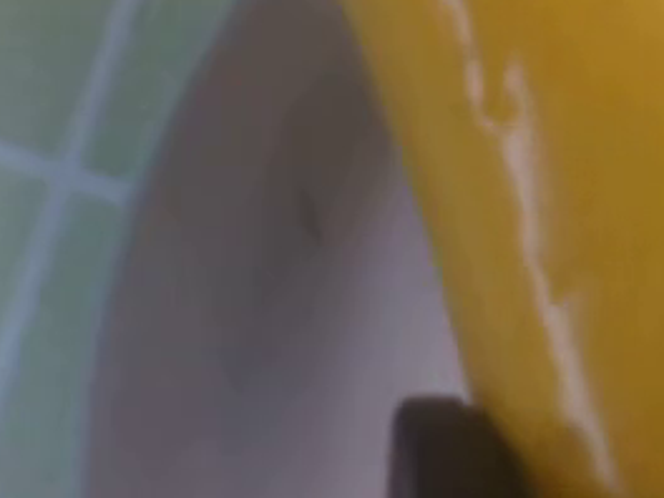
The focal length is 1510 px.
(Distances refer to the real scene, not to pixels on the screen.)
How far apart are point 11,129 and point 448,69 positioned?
0.083m

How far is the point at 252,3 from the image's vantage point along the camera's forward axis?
0.576 feet

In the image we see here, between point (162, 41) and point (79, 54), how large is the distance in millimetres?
10

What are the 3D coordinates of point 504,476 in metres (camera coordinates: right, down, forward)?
(0.012, 0.016, 0.106)

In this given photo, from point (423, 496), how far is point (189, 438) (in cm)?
7.9

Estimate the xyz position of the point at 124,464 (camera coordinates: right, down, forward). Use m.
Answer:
(-0.024, 0.025, 0.177)

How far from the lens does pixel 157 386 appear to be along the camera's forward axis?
0.177m

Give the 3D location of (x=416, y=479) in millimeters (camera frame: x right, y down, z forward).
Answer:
(6, 16, 105)

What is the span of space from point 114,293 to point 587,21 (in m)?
0.087

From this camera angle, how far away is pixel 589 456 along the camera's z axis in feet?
0.332

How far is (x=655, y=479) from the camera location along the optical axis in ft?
0.327

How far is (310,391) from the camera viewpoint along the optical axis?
18.0 centimetres

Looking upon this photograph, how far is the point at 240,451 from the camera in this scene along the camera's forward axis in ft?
0.589

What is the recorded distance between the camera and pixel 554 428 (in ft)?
0.338

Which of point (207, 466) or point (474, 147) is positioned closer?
point (474, 147)

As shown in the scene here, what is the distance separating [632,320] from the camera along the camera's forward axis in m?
0.100

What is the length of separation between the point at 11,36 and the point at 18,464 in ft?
0.169

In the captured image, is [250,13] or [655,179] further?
[250,13]

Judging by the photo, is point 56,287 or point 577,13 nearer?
point 577,13

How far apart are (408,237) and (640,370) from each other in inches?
3.20

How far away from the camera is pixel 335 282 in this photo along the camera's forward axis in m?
0.179
